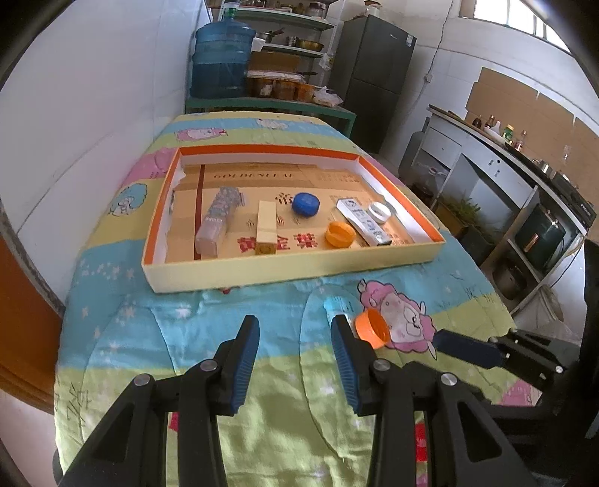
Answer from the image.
<question>Need depth of the spot at pixel (438, 96) from the camera. (in mm) Number only.</question>
<answer>1371</answer>
<question>From where this photo was taken, how far away is the spot at pixel (175, 121)? (in mm) Number only.</question>
<answer>494</answer>
<question>How far off is the spot at pixel (175, 121) from the spot at pixel (436, 224)? (in mm) Number only.</question>
<answer>686</answer>
<question>Need depth of the spot at pixel (436, 224) from the camera. (in mm) Number only.</question>
<answer>322</answer>
<question>the camera and the spot at pixel (254, 257) more than 80 millimetres apart? Reply YES or NO.</question>
<answer>YES</answer>
<question>Which is closer to where the photo was taken from, the spot at pixel (352, 400) or the spot at pixel (404, 363)?</question>
<answer>spot at pixel (352, 400)</answer>
<question>depth of the spot at pixel (347, 244)
(in mm) Number only.</question>
<answer>224</answer>
